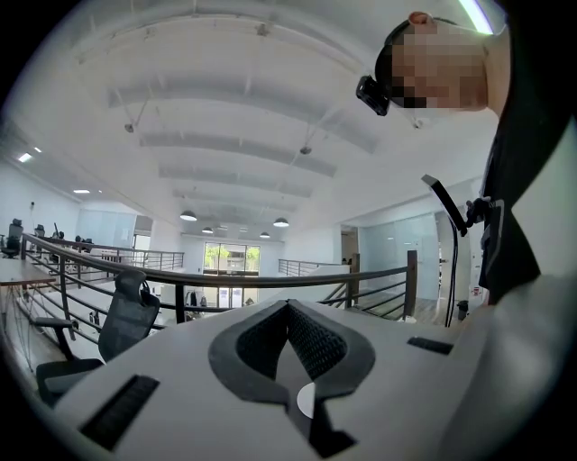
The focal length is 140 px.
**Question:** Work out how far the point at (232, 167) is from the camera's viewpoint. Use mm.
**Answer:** The camera is 4143 millimetres from the point at (232, 167).

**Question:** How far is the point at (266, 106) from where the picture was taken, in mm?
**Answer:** 1977 millimetres from the camera.

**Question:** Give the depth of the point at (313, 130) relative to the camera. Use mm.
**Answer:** About 2607 millimetres.

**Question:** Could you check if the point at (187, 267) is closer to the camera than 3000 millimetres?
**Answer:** no

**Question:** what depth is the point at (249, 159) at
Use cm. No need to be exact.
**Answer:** It's 380 centimetres away.

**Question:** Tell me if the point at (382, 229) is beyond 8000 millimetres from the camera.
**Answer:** no

